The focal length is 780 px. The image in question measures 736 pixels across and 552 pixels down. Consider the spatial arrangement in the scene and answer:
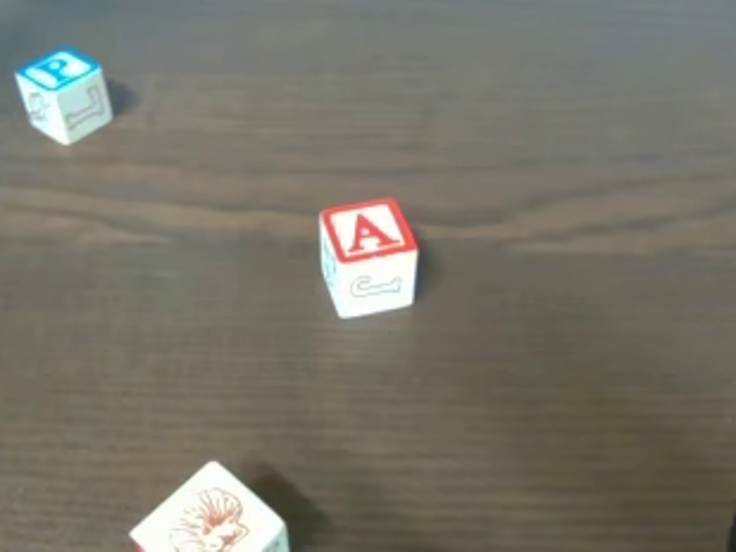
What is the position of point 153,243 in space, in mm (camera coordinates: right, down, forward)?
(-89, -13, 320)

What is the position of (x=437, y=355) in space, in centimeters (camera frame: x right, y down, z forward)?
(2.5, 2.9, 28.4)

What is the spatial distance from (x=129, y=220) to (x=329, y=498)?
156mm

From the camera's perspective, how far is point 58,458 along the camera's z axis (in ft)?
0.824

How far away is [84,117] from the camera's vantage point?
36.3 centimetres

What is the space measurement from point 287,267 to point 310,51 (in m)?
0.166

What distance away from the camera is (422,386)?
274 millimetres

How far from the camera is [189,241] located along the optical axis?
321mm

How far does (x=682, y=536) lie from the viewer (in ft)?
0.783

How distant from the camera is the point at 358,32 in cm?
44.1

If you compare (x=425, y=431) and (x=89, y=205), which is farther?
(x=89, y=205)

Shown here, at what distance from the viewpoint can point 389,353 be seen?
284mm

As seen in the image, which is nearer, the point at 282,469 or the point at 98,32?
the point at 282,469

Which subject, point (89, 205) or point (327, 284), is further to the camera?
point (89, 205)

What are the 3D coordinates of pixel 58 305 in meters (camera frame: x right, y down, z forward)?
(-0.120, 0.011, 0.296)

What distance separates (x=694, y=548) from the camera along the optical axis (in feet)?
0.773

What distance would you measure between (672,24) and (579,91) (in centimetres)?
9.7

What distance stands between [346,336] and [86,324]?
0.098 m

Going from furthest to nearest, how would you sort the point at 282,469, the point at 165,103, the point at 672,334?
the point at 165,103
the point at 672,334
the point at 282,469

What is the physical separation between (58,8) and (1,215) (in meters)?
0.187

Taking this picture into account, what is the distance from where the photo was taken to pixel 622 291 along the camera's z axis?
30.7 centimetres

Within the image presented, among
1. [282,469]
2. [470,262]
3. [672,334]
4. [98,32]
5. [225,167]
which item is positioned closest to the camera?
[282,469]

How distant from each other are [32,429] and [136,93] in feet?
0.660
